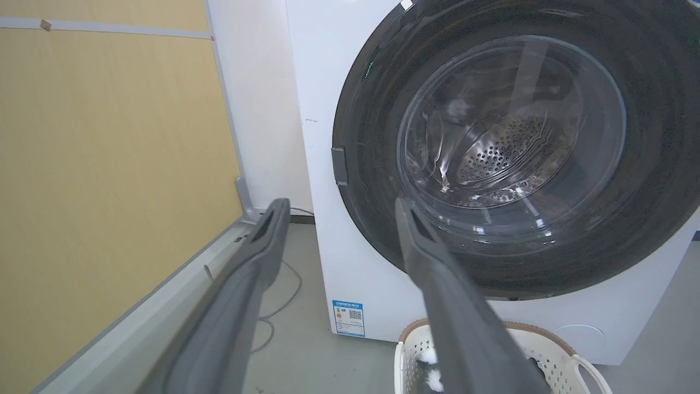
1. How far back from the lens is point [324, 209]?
496 mm
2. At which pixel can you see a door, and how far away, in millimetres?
[372, 181], 433 mm
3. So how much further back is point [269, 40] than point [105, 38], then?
312 mm
